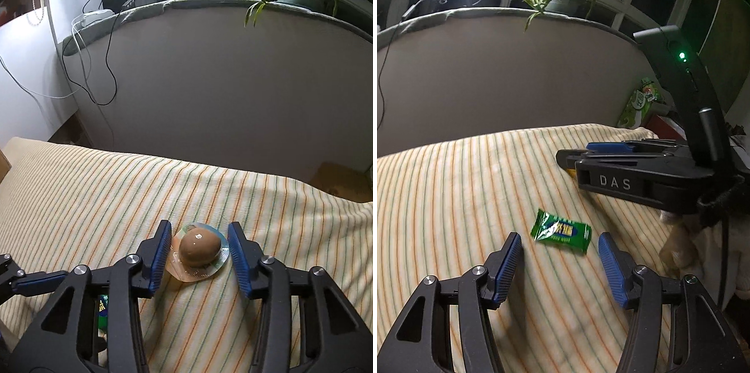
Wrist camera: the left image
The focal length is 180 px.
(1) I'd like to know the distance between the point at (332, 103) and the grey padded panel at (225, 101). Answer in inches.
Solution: roughly 11.8 in
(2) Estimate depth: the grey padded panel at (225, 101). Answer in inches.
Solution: That's 16.5 in.
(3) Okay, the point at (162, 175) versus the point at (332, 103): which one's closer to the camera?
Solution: It looks like the point at (162, 175) is nearer.
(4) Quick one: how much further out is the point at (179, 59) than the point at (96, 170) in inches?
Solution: Roughly 7.1 in.
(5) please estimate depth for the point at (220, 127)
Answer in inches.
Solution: That's 19.4 in.
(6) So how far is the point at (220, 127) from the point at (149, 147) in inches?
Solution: My estimate is 11.5 in.
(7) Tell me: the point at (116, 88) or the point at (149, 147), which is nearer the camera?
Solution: The point at (116, 88).
